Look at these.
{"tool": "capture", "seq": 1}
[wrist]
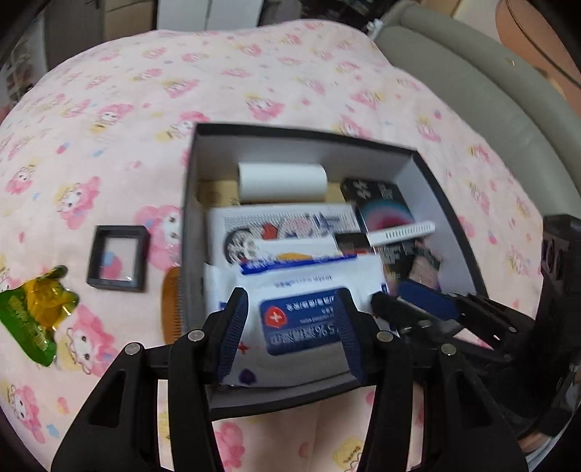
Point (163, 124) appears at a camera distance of 30.0 cm.
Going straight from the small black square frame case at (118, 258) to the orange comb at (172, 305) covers 9.1 cm.
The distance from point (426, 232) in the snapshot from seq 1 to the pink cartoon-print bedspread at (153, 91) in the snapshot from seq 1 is 57.7 cm.
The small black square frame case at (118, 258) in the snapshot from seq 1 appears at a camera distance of 19.3 cm.
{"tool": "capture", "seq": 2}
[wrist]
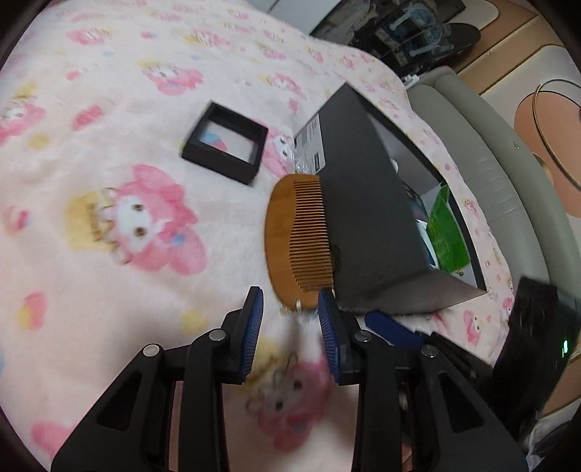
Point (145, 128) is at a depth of 14.5 cm.
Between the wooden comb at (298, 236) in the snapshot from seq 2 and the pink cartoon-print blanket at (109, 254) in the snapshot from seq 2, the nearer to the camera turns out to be the pink cartoon-print blanket.
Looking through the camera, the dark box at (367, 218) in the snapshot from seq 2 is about 15.0 cm away.
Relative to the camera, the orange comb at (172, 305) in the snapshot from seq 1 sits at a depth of 18.1 cm.
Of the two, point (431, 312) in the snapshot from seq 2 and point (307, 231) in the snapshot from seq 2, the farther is point (431, 312) in the snapshot from seq 2.
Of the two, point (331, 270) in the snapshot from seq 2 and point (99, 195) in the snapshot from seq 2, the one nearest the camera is point (99, 195) in the snapshot from seq 2.
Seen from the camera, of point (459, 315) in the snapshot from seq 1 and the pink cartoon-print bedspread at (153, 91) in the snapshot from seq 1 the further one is the pink cartoon-print bedspread at (153, 91) in the snapshot from seq 1.
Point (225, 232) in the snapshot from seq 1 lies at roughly 20.9 cm from the camera.
